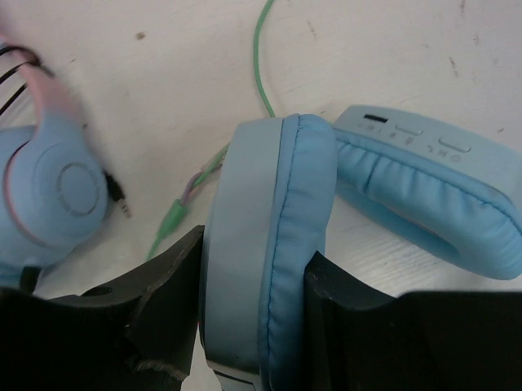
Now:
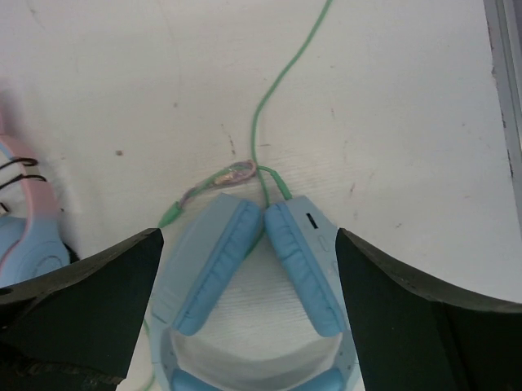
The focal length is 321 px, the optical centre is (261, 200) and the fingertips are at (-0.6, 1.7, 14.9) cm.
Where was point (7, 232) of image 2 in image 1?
[11, 133]
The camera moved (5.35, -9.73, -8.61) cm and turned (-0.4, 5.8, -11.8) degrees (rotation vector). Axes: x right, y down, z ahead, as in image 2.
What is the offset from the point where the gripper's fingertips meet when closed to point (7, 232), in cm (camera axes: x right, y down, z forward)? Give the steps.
Match in image 1: (11, 133)
Lens distortion: small
With the camera's turn undone = (11, 133) rotated by (0.4, -5.8, 11.8) degrees = (-24, 67)
Disparity in y = 67 − 232 = -165 px
Pixels from centre = 67 − 200 = -133 px
Depth = (focal length × move down − pixels from centre × move ahead) / disparity = (321 × (-9.73) − (-133) × (-8.61)) / (-165) = (-3123.33 − 1145.13) / (-165) = -4268.46 / (-165) = 25.9 cm
Right of the camera ≈ -20.8 cm
Down from the camera ≈ 2.6 cm
From the fingertips = (right, down, depth) − fingertips = (-20.8, 2.6, 25.9) − (-0.6, 1.7, 14.9) = (-20.2, 0.9, 11.0) cm
Between the fingers? no
